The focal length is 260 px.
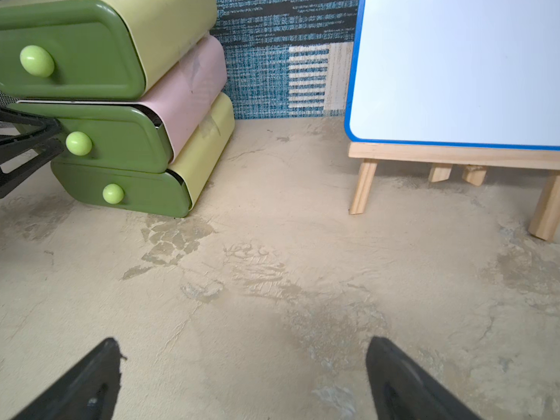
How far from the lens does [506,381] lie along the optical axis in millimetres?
226

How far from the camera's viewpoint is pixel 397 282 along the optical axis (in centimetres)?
27.9

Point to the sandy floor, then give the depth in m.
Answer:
(239, 267), 0.289 m

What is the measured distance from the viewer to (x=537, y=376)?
229 mm

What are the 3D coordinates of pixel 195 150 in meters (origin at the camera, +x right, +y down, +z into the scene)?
(-0.111, -0.072, 0.320)

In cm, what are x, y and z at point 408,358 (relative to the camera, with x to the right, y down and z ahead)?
(4.0, 4.4, 8.8)

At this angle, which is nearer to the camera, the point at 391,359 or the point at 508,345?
the point at 391,359

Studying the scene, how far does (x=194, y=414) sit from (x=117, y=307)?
0.130m

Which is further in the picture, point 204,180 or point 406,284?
point 204,180

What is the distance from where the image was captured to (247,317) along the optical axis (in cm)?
25.2

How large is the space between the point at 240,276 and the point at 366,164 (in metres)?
0.183

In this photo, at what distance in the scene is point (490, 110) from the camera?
0.265 meters

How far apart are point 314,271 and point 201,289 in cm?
12.3

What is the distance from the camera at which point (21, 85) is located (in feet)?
0.776

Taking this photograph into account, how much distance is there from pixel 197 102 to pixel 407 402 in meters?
0.322

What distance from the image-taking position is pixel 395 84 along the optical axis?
0.268 metres

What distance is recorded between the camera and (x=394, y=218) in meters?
0.335

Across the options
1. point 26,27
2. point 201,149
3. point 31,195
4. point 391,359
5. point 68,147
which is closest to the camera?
point 391,359
